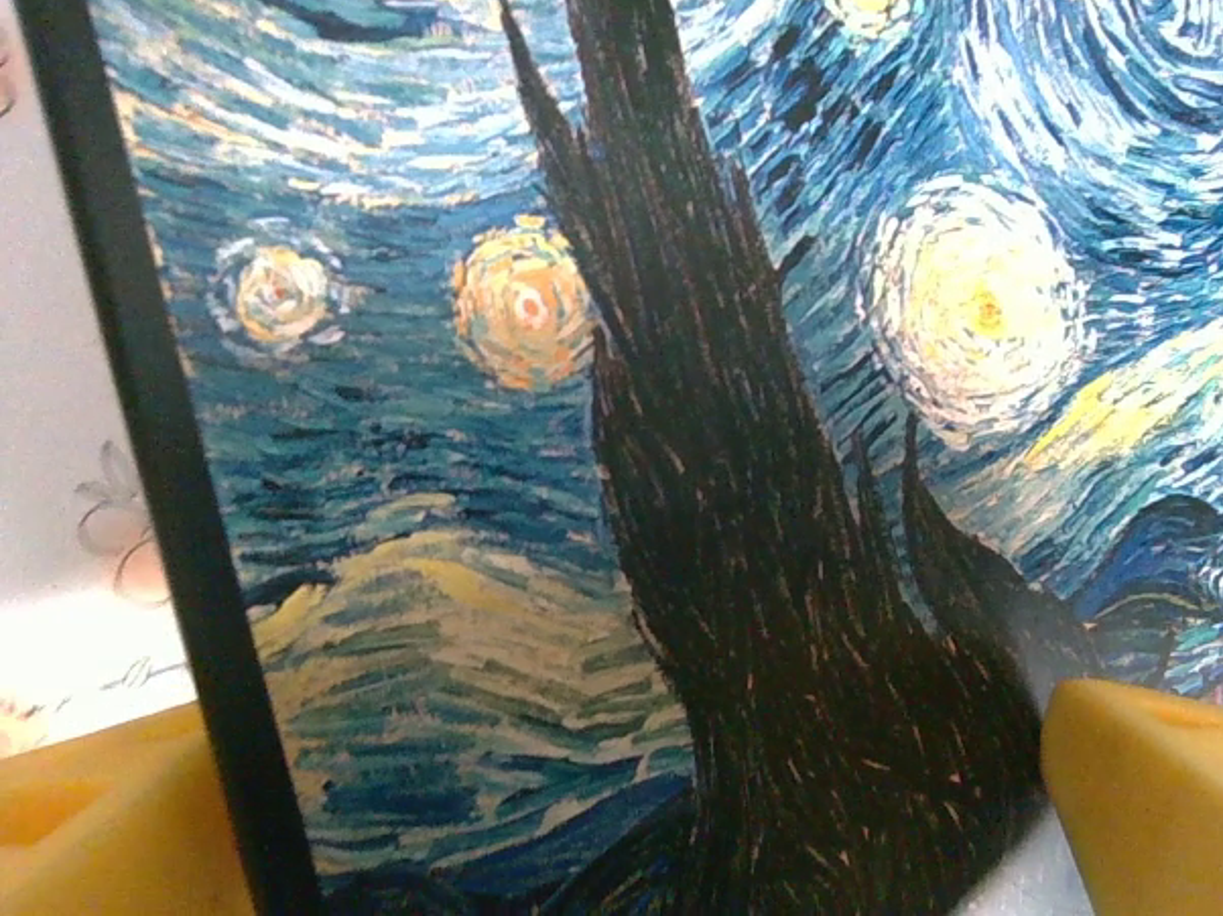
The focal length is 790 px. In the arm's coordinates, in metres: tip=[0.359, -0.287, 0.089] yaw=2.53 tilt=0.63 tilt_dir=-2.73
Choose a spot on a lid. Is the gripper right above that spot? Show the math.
Lid: at (671, 451)
Spot straight below the gripper: (672, 719)
Gap right in the image: about -0.005 m
Gap up in the image: about 0.031 m
Image right, in the arm's axes = (cos(yaw), sin(yaw)) = (cos(2.53), sin(2.53)) = (-0.819, 0.574)
Image up, in the arm's axes = (-sin(yaw), cos(yaw)) = (-0.574, -0.819)
Move = gap right * image right + gap up * image up = -0.005 * (-0.819, 0.574) + 0.031 * (-0.574, -0.819) = (-0.014, -0.028) m
New position = tip + move = (0.359, -0.287) + (-0.014, -0.028) = (0.345, -0.315) m
Length of the move = sqrt((-0.014)^2 + (-0.028)^2) = 0.031 m
Lined up (within 0.02 m)? 0.031 >= 0.02, so no
